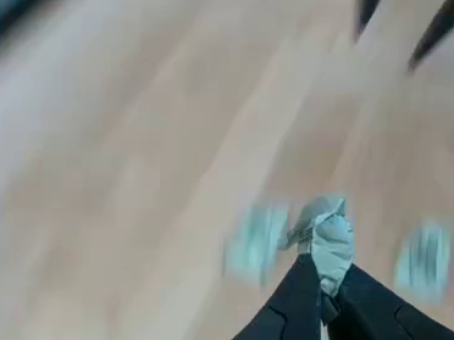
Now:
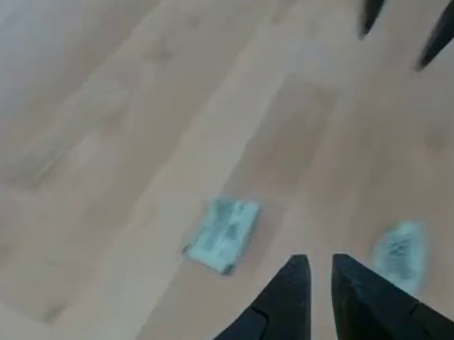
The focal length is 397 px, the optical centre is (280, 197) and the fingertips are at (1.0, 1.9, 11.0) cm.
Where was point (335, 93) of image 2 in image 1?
[356, 102]
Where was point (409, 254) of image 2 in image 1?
[434, 253]
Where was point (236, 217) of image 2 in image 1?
[267, 227]
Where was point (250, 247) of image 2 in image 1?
[282, 254]
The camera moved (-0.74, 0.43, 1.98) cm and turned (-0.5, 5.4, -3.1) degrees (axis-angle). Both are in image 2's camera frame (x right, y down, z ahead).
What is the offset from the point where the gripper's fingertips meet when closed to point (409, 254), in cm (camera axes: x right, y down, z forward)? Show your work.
Match in image 1: (434, 253)
Lens distortion: small
Corrected for the turn = (434, 253) rotated by (0.5, -5.4, 3.1) degrees = (389, 255)
Parallax in x = 389 − 409 = -20 px
Pixels from centre = 389 − 280 = 109 px
Depth = (focal length × move right − pixels from centre × move ahead) ÷ parallax = (397 × (-0.74) − 109 × 1.98) ÷ (-20) = (-293.78 − 215.82) ÷ (-20) = -509.6 ÷ (-20) = 25.5 cm
Right of the camera = (x − centre x) × depth ÷ focal length = (409 − 280) × 25.5 ÷ 397 = 8.3 cm
Down from the camera = (y − centre y) × depth ÷ focal length = (254 − 197) × 25.5 ÷ 397 = 3.7 cm
From the fingertips = (right, down, depth) − fingertips = (8.3, 3.7, 25.5) − (1.0, 1.9, 11.0) = (7.3, 1.8, 14.5) cm
If I closed now, would that point be between the fingertips? no
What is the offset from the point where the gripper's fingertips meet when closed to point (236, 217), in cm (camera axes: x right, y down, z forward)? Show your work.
Match in image 1: (267, 227)
Lens distortion: small
Corrected for the turn = (267, 227) rotated by (0.5, -5.4, 3.1) degrees = (228, 222)
Parallax in x = 228 − 236 = -8 px, too small to triangulate
Depth by eye ≈ 26.2 cm
Right of the camera = (x − centre x) × depth ÷ focal length = (236 − 280) × 26.2 ÷ 397 = -2.9 cm
Down from the camera = (y − centre y) × depth ÷ focal length = (217 − 197) × 26.2 ÷ 397 = 1.3 cm
From the fingertips = (right, down, depth) − fingertips = (-2.9, 1.3, 26.2) − (1.0, 1.9, 11.0) = (-3.9, -0.6, 15.2) cm
If I closed now, would that point be between the fingertips? no
